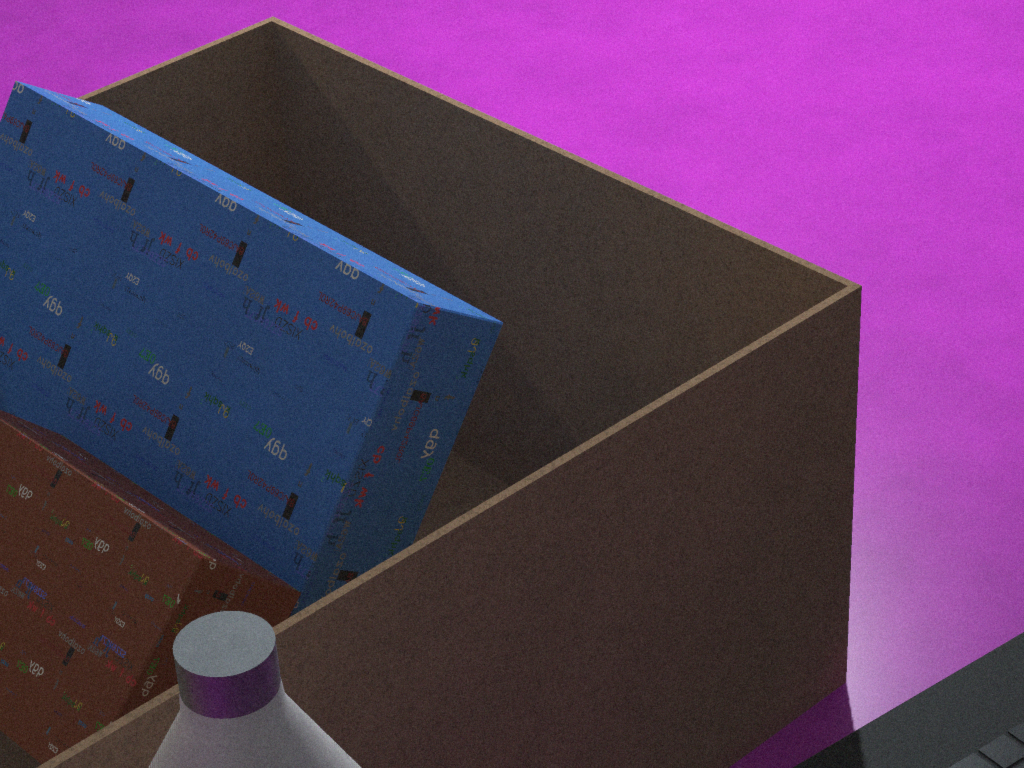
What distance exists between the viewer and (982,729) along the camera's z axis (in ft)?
3.623

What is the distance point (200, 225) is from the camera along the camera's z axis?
3.459 ft

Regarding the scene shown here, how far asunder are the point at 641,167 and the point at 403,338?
63.3cm

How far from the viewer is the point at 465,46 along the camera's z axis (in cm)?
174.0

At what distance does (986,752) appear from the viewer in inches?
42.92

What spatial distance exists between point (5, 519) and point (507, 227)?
311 millimetres

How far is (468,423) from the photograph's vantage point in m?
1.297

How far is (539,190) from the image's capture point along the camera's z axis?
45.85 inches

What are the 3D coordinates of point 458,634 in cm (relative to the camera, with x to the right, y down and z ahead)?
(-2.0, 9.6, 93.0)

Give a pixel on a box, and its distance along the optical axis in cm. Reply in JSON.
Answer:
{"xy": [224, 344], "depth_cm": 103.5}

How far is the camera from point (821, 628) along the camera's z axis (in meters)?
1.118

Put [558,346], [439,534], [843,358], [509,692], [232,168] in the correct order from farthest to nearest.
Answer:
[232,168]
[558,346]
[843,358]
[509,692]
[439,534]

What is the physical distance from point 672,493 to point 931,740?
0.658ft

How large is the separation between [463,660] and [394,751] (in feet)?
0.143

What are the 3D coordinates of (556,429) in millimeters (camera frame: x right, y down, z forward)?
(23, 23, 1238)

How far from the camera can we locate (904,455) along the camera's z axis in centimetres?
130.3

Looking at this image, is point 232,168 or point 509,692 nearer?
point 509,692

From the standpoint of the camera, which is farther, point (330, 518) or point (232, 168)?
point (232, 168)
